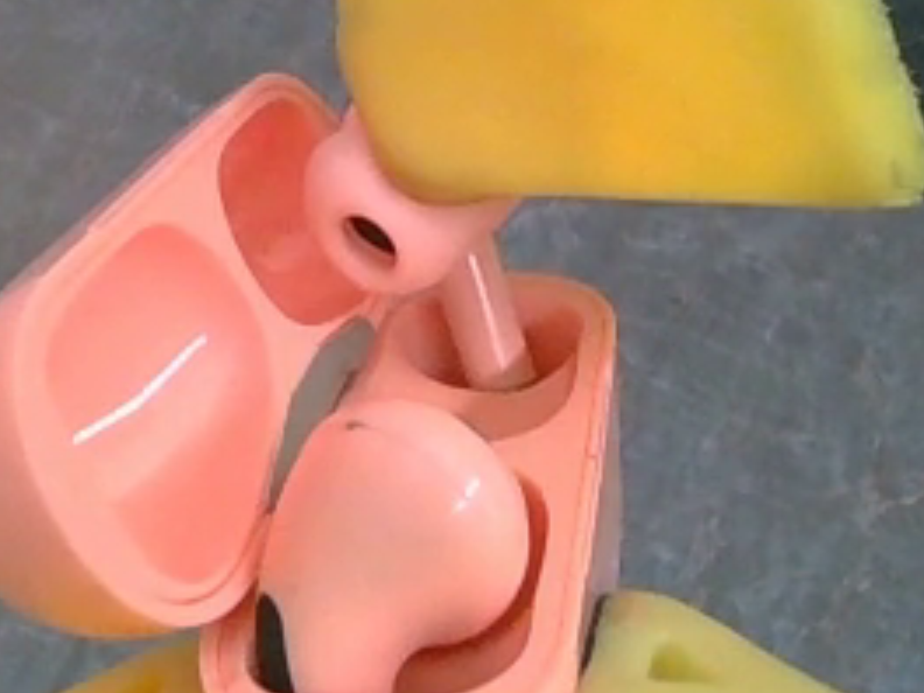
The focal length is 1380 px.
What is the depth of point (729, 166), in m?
0.088
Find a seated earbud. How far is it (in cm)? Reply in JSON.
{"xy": [400, 519], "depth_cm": 7.3}
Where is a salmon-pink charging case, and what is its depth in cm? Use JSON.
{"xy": [103, 421], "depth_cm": 7.8}
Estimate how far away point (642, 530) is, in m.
0.481
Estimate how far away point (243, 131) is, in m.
0.106
